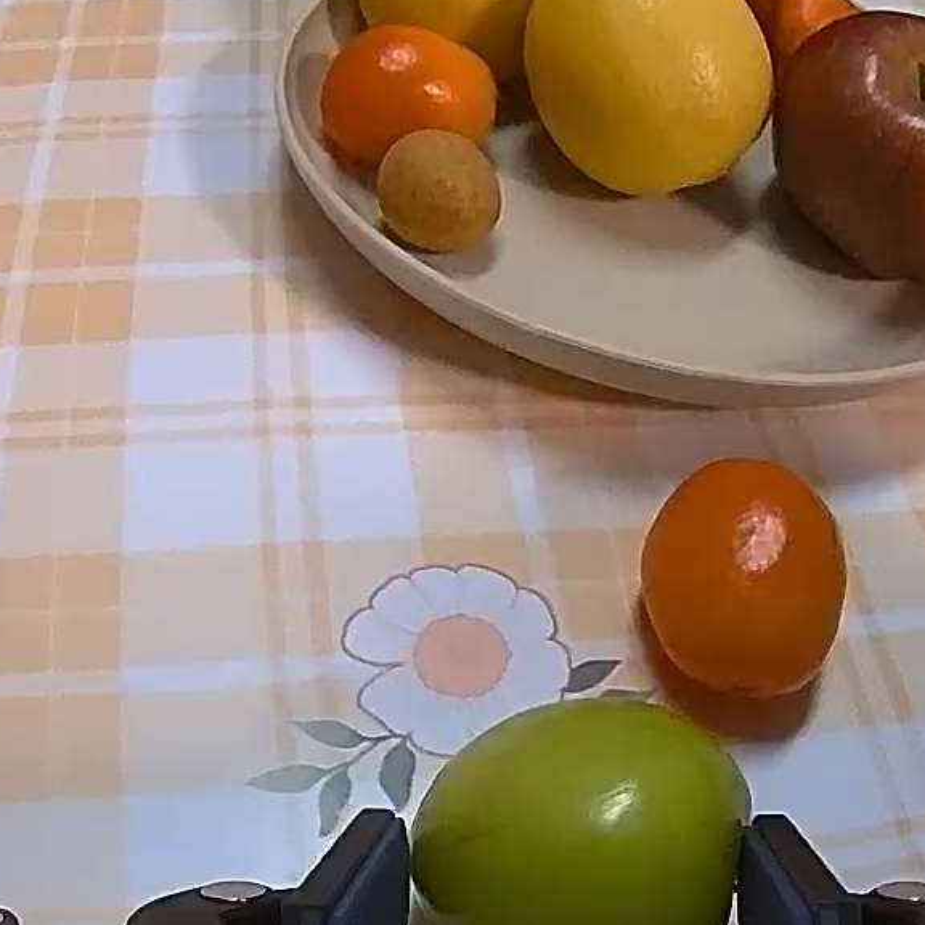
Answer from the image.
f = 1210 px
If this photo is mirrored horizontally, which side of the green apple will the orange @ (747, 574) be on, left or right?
left

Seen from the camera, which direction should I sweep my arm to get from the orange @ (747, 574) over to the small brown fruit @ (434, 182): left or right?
left

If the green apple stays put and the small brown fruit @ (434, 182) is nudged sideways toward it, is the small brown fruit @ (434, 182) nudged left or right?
right

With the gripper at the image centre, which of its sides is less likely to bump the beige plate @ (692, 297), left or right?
left

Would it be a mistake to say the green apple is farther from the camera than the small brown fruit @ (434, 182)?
yes

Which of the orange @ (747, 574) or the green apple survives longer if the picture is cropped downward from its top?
the green apple

